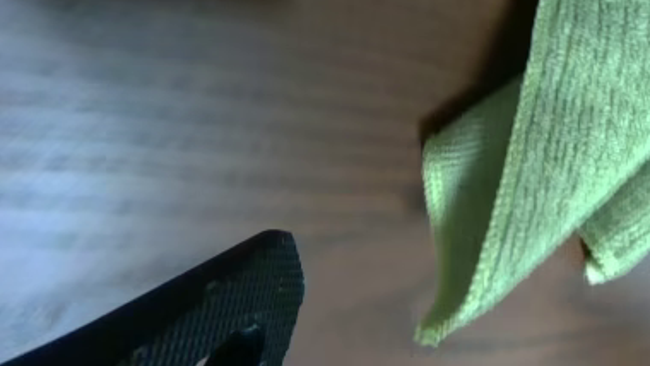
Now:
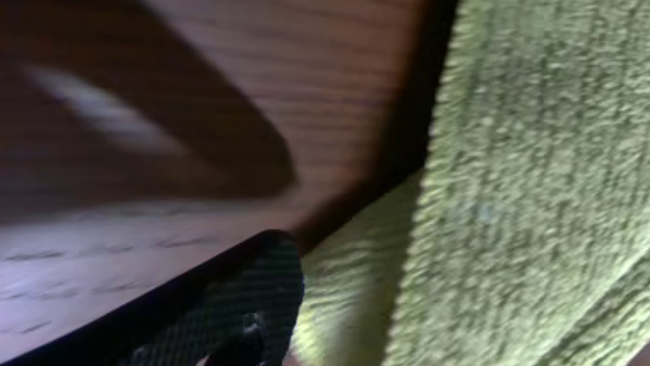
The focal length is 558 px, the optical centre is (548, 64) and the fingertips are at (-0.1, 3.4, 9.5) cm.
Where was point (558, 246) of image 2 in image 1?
[611, 118]
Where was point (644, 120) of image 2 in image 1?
out of view
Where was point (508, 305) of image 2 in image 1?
[579, 155]
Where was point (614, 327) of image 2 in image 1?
[645, 214]
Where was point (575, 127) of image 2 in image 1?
[622, 40]
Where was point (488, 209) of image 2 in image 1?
[566, 90]
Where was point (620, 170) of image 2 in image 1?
out of view
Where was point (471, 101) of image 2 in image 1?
[557, 18]
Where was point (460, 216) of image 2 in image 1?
[549, 93]
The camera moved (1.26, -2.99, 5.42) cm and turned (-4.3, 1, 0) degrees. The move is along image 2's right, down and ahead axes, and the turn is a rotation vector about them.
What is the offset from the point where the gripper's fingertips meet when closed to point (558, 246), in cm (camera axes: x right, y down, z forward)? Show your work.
Same point in image 1: (611, 118)
Lens distortion: small
Corrected for the turn = (611, 118) rotated by (4.3, -1, 0) degrees = (601, 76)
Disparity in y = 76 - 246 = -170 px
Pixels from centre = 76 - 64 = 12 px
Depth = (focal length * move down - pixels from centre * move ahead) / disparity = (558 * (-2.99) - 12 * 5.42) / (-170) = (-1668.42 - 65.04) / (-170) = -1733.46 / (-170) = 10.2 cm
Right of the camera = (x - centre x) * depth / focal length = (558 - 548) * 10.2 / 558 = 0.2 cm
Down from the camera = (y - centre y) * depth / focal length = (246 - 64) * 10.2 / 558 = 3.3 cm
Offset = (right, down, depth) - fingertips = (0.2, 3.3, 10.2) - (-0.1, 3.4, 9.5) = (0.3, -0.1, 0.7) cm
Between the fingers? maybe
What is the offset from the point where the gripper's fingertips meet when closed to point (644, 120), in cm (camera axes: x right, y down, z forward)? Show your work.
Same point in image 1: out of view, so can't triangulate
Estimated depth: about 10.8 cm
Right of the camera = (x - centre x) * depth / focal length = (644 - 548) * 10.8 / 558 = 1.9 cm
Down from the camera = (y - centre y) * depth / focal length = (120 - 64) * 10.8 / 558 = 1.1 cm
Offset = (right, down, depth) - fingertips = (1.9, 1.1, 10.8) - (-0.1, 3.4, 9.5) = (2.0, -2.3, 1.3) cm
Between the fingers? no
